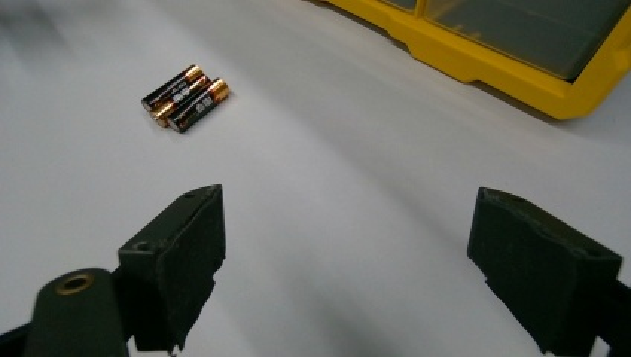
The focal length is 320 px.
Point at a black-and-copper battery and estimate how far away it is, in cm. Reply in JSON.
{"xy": [189, 112], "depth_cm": 22.5}
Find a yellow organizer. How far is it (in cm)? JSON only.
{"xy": [543, 48], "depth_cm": 20.5}
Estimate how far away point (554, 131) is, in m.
0.207
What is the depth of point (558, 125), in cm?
21.1
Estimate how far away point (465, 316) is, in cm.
14.5
